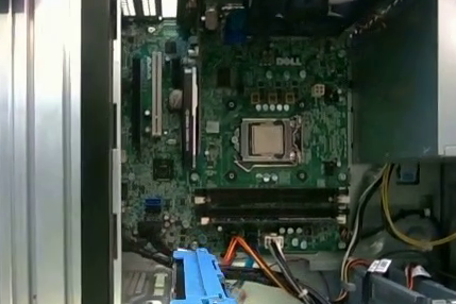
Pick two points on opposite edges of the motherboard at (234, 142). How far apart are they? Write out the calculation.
Real size ≈ 20.0 cm
Edge pixels: (234, 234), (236, 44)
Size in pixels = √((236 − 234)² + (234 − 44)²) = 190 px
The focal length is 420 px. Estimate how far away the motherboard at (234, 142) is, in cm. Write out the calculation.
Distance = focal length × real size / size in pixels = 420 × 20.0 / 190 = 44.2 cm
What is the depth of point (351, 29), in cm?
44.0
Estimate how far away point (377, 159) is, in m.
0.399
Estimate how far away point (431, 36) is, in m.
0.313
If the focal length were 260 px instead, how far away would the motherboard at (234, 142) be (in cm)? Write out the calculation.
Distance = focal length × real size / size in pixels = 260 × 20.0 / 190 = 27.4 cm
